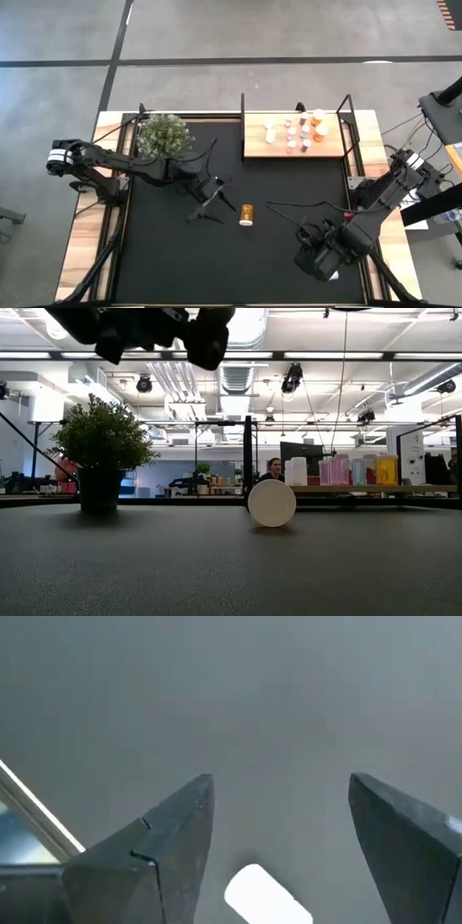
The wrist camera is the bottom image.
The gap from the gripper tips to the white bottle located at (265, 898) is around 17.5 centimetres.
